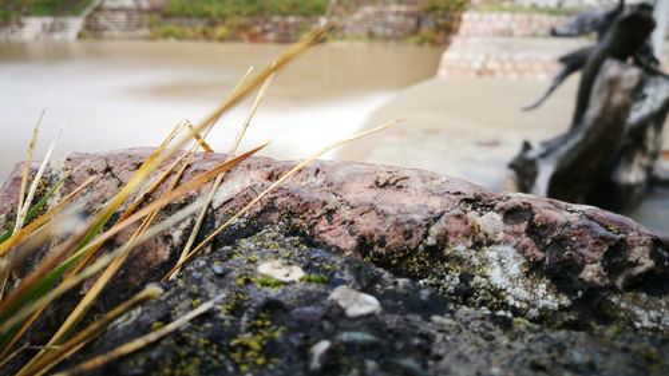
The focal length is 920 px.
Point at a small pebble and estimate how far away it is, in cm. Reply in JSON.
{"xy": [355, 301], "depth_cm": 33.8}
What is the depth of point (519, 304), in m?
0.359
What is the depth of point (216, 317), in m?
0.325
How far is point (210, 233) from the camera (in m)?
0.404
